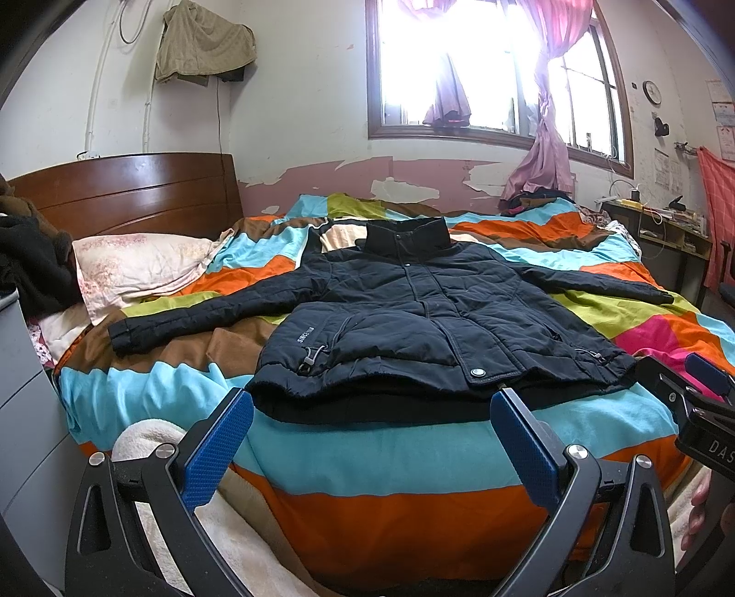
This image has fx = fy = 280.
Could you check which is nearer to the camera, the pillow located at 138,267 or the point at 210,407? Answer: The point at 210,407
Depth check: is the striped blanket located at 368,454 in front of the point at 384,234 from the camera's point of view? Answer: Yes
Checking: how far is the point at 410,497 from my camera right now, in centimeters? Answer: Approx. 20.3 centimeters
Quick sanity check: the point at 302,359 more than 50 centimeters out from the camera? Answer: No
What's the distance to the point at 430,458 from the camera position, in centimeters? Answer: Approx. 21.7 centimeters
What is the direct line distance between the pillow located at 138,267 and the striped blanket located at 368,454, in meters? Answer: Approx. 0.705 meters
